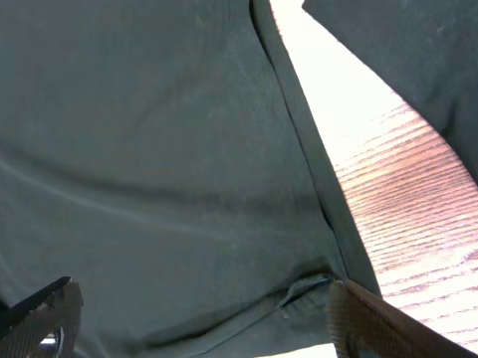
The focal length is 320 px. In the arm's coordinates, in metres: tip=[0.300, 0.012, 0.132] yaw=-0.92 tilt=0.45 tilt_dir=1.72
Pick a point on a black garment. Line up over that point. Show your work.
Black garment: at (122, 169)
Where the gripper would land: (286, 188)
Offset right in the image: about -0.139 m
Offset up in the image: about 0.001 m
Image right, in the arm's axes = (cos(yaw), sin(yaw)) = (cos(-0.92), sin(-0.92)) = (0.606, -0.796)
Image up, in the arm's axes = (-sin(yaw), cos(yaw)) = (0.796, 0.606)
Move = offset right * image right + offset up * image up = -0.139 * (0.606, -0.796) + 0.001 * (0.796, 0.606) = (-0.083, 0.111) m
Target = tip + move = (0.300, 0.012) + (-0.083, 0.111) = (0.217, 0.123) m
Length of the move = sqrt((-0.083)^2 + 0.111^2) = 0.139 m
Lined up before the move (within 0.02 m)? 0.139 >= 0.02, so no
